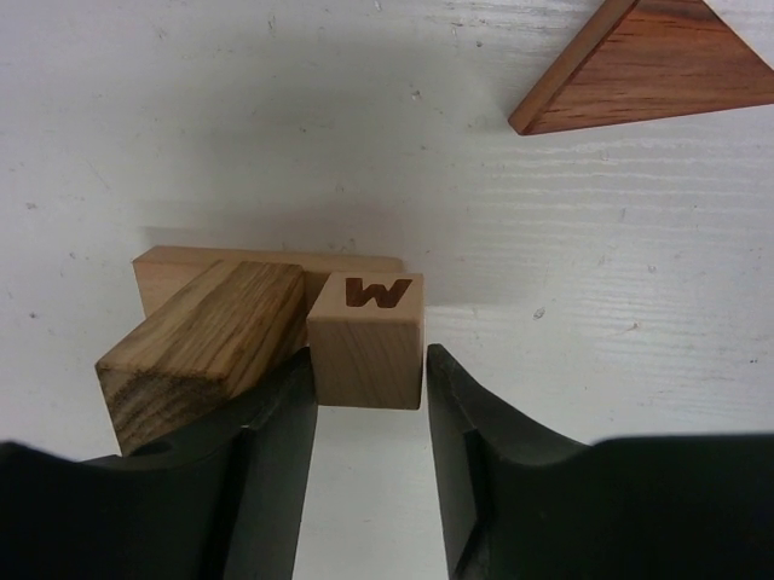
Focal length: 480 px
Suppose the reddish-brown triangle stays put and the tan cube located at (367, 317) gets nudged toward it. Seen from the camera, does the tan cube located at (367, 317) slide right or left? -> right
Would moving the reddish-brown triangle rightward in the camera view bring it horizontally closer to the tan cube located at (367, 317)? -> no
